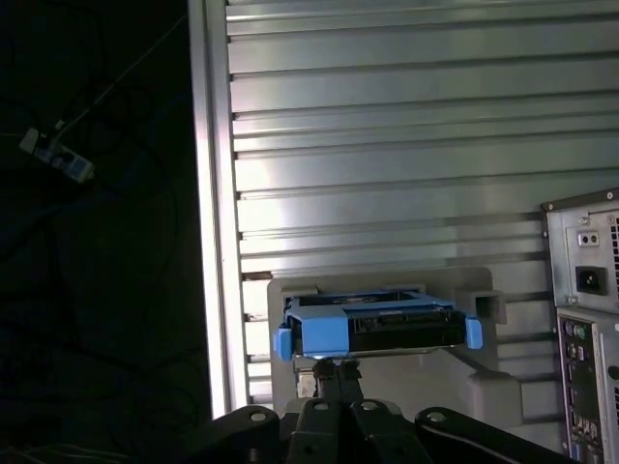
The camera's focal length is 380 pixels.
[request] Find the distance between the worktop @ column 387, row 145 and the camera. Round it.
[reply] Maybe 38 centimeters.
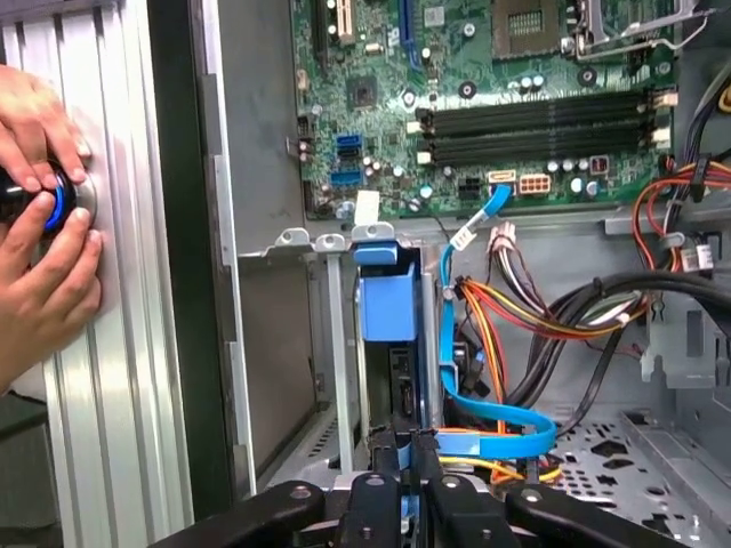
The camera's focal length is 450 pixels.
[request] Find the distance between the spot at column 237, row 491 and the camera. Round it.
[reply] Maybe 19 centimeters.
